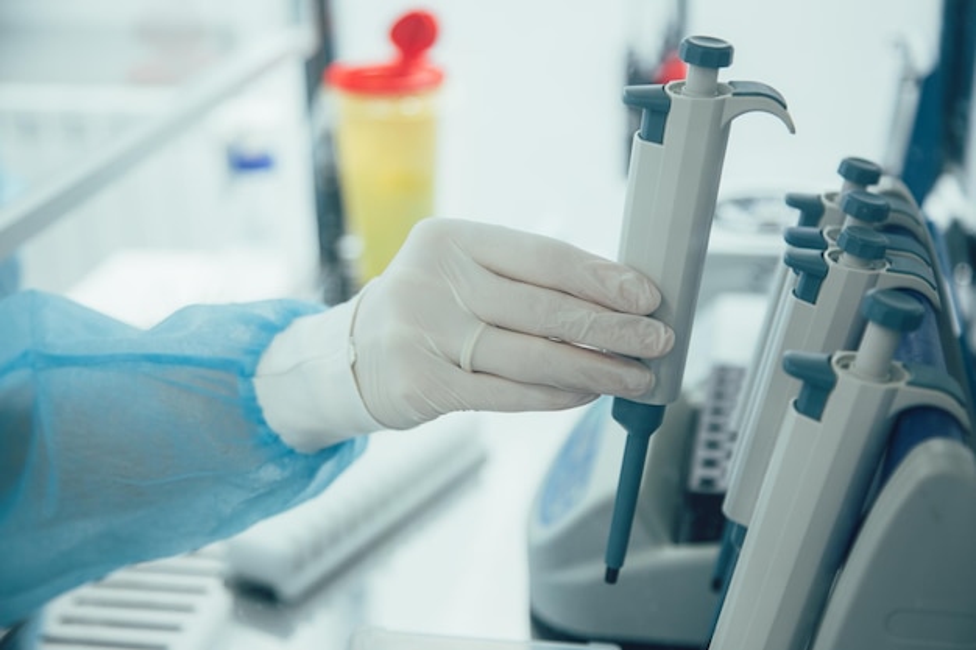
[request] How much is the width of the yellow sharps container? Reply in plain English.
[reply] Just about 76 millimetres.
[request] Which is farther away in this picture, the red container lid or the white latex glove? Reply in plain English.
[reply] That would be the red container lid.
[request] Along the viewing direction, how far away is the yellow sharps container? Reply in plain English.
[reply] Its depth is about 1179 millimetres.
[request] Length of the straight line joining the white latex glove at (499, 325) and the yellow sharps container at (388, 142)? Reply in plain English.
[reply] About 518 millimetres, straight-line.
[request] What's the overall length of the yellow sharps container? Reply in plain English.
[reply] Looks like 205 millimetres.
